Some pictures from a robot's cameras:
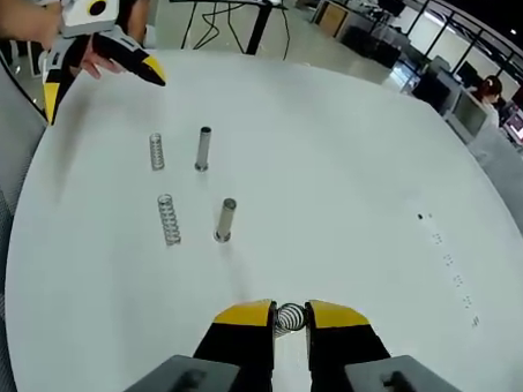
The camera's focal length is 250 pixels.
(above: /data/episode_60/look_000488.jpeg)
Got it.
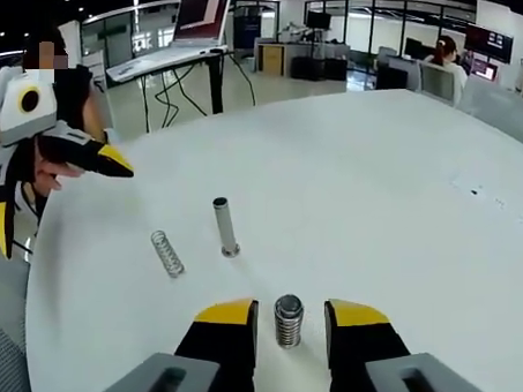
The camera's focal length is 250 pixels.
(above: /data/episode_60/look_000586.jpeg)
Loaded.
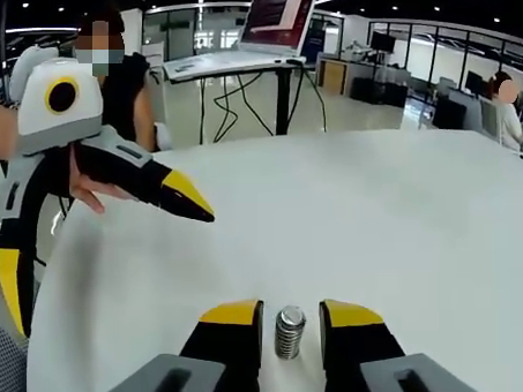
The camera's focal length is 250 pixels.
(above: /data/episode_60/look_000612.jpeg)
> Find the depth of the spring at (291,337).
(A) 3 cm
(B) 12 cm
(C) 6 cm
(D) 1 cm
(B)
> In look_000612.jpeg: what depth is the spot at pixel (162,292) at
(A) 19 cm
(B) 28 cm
(A)
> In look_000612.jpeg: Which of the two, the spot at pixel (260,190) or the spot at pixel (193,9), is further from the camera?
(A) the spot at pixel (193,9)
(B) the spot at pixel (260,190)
(A)
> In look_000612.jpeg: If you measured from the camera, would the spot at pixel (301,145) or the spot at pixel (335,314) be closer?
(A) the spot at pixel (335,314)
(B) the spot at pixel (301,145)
(A)
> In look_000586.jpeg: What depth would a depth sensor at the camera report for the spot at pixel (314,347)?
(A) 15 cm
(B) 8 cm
(A)
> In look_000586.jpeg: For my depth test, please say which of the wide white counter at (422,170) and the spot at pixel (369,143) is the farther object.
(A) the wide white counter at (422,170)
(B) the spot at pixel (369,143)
(B)
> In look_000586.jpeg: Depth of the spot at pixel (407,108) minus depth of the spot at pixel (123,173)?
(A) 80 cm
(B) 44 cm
(B)
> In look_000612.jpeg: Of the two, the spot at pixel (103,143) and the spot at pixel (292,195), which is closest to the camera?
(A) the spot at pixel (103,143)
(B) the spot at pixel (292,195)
(A)
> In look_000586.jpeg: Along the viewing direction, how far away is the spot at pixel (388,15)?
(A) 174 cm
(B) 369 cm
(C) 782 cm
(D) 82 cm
(B)
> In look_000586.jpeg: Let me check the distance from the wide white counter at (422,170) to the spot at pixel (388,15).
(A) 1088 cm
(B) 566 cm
(B)
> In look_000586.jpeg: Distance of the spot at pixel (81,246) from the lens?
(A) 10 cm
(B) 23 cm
(B)
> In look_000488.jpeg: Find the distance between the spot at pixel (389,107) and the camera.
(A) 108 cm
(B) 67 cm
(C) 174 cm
(B)
